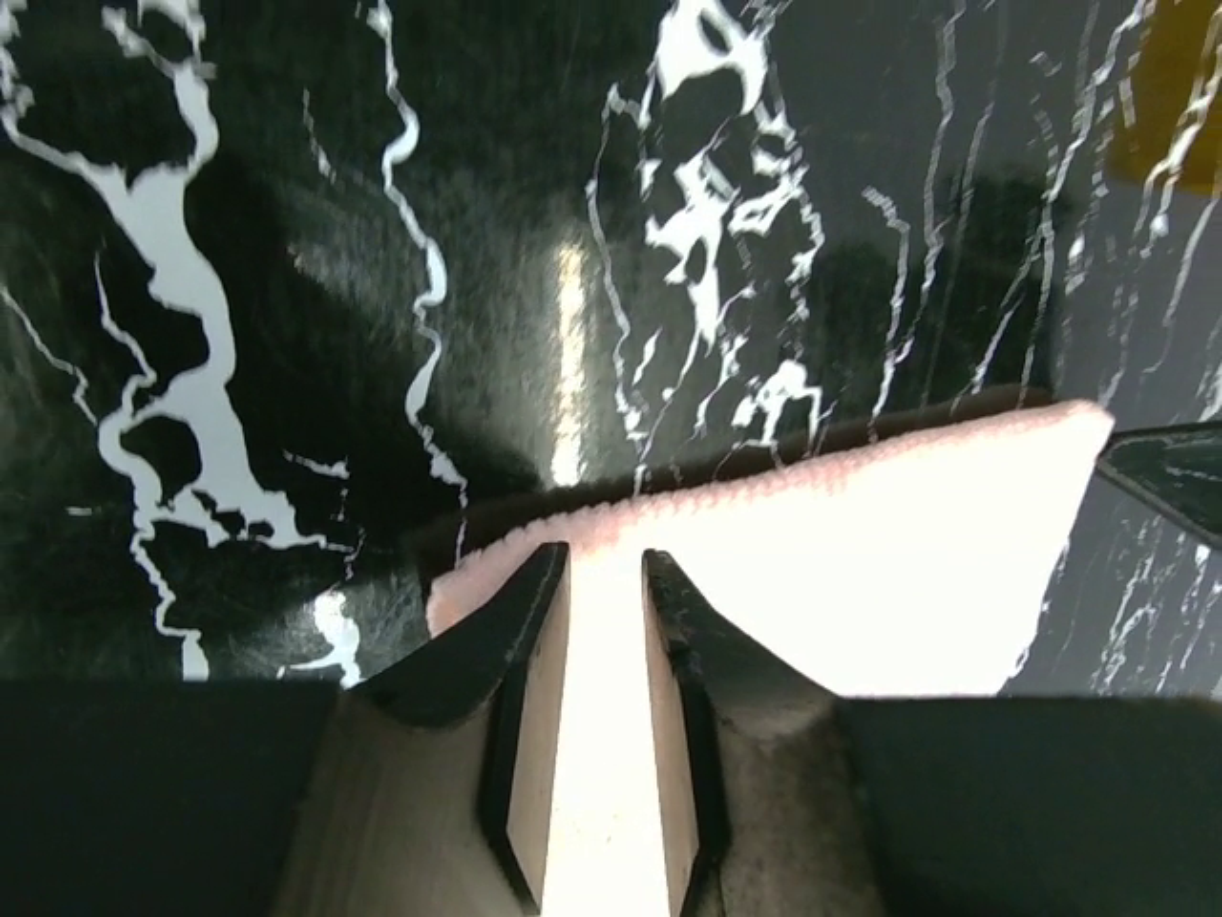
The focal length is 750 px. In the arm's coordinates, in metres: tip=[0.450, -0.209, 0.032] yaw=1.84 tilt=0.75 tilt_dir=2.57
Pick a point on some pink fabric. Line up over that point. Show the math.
Pink fabric: at (888, 564)
Going straight down, the gripper lands at: (562, 530)
Offset right in the image ~ 0.109 m
Offset up in the image ~ -0.038 m
Image right, in the arm's axes = (cos(yaw), sin(yaw)) = (cos(1.84), sin(1.84)) = (-0.266, 0.964)
Image up, in the arm's axes = (-sin(yaw), cos(yaw)) = (-0.964, -0.266)
Move = offset right * image right + offset up * image up = 0.109 * (-0.266, 0.964) + (-0.038) * (-0.964, -0.266) = (0.008, 0.115) m
Goal = tip + move = (0.450, -0.209) + (0.008, 0.115) = (0.458, -0.094) m
Length of the move = sqrt(0.008**2 + 0.115**2) = 0.115 m
Lined up before the move (within 0.02 m)? 0.115 >= 0.02, so no
